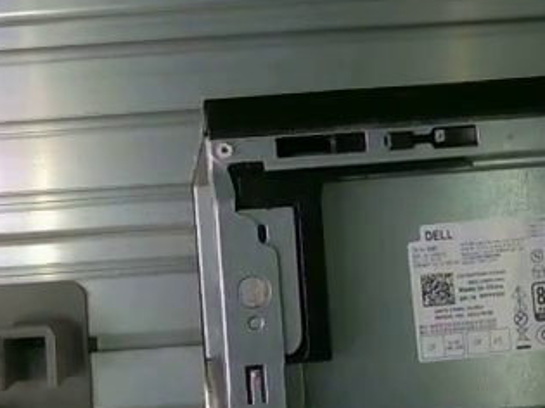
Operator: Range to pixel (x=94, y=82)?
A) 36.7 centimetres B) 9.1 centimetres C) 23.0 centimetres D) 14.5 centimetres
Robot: A
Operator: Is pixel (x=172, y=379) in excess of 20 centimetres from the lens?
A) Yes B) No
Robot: A
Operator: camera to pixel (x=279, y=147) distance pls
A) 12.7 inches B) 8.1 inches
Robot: B
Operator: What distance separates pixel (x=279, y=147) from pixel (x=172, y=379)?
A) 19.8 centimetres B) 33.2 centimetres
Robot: A
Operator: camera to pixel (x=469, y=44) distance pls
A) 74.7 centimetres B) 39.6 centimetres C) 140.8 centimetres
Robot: B
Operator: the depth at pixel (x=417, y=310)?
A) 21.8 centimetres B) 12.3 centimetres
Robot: A
